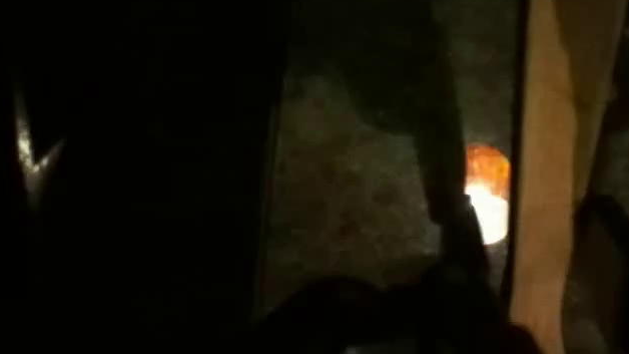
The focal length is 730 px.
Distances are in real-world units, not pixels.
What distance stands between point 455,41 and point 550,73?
21 mm

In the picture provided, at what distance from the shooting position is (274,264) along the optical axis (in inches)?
7.44

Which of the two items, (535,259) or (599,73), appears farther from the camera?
(535,259)

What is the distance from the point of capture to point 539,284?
0.583 ft

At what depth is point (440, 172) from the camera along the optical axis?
0.556 ft

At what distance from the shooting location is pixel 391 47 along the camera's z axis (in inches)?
6.05

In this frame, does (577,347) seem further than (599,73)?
Yes

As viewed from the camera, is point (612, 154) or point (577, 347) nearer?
point (612, 154)

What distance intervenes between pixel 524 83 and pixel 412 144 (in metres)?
0.03

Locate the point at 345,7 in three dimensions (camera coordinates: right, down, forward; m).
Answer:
(0.006, -0.035, 0.150)

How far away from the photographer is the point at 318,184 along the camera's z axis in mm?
174

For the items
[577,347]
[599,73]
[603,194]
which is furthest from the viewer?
[577,347]

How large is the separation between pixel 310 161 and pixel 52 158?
58 millimetres

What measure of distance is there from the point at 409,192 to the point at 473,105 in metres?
0.03

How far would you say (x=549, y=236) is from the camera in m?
0.17

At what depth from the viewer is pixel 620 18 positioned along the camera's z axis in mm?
142

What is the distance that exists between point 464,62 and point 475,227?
0.145 ft

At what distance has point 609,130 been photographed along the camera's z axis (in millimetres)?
159

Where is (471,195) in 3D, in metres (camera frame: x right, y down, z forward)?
(0.037, 0.004, 0.172)

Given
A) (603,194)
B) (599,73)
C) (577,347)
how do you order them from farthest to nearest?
(577,347) → (603,194) → (599,73)

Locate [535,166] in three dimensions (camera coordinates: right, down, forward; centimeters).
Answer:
(4.9, -0.2, 16.0)

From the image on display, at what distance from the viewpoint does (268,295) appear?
0.641 ft

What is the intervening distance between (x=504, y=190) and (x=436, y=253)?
2.5 cm
